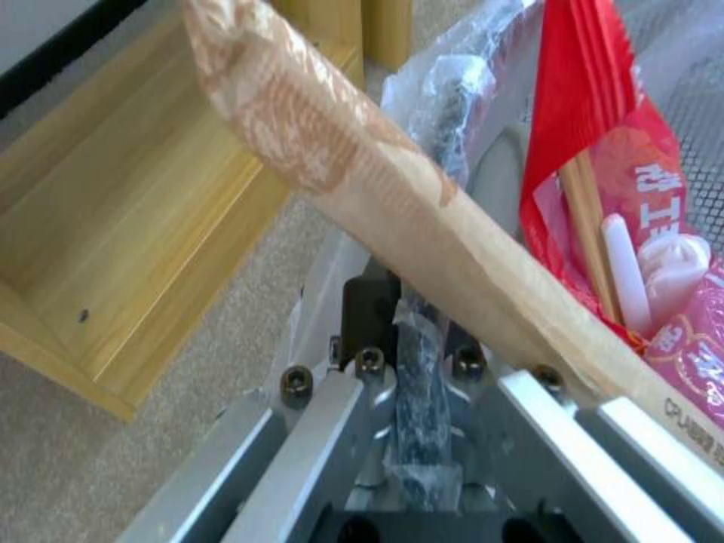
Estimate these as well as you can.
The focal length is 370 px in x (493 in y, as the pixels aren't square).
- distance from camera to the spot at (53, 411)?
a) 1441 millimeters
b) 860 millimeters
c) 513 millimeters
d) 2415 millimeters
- c
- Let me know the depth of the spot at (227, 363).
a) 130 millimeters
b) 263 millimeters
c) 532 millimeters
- c
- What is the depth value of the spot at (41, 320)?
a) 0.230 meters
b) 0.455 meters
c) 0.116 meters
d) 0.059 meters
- b
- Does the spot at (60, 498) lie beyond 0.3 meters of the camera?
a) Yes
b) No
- a
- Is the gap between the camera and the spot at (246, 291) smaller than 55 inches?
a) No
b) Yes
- b
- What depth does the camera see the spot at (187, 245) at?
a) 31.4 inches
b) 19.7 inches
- b
